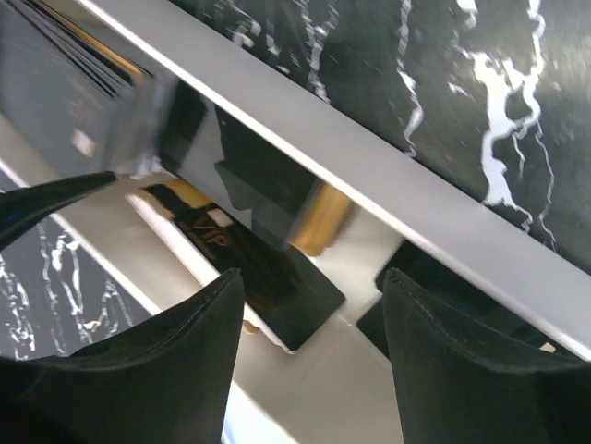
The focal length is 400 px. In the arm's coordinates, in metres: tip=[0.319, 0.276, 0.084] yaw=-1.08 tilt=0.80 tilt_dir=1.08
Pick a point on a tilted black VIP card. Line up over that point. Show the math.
Tilted black VIP card: pixel (271, 273)
Spot straight below the gripper: (371, 240)
Gap right in the picture ≈ -0.041 m
Gap up in the picture ≈ -0.015 m
Picture right, in the arm's axes = (cos(yaw), sin(yaw)) = (cos(-1.08), sin(-1.08)) = (0.471, -0.882)
Picture up, in the arm's axes = (-sin(yaw), cos(yaw)) = (0.882, 0.471)
Move = gap right × picture right + gap up × picture up = -0.041 × (0.471, -0.882) + (-0.015) × (0.882, 0.471) = (-0.033, 0.029) m
Goal = tip + move = (0.319, 0.276) + (-0.033, 0.029) = (0.286, 0.305) m
Distance to move = √((-0.033)² + 0.029²) = 0.044 m
Lined up already (within 0.02 m)? 0.044 ≥ 0.02, so no
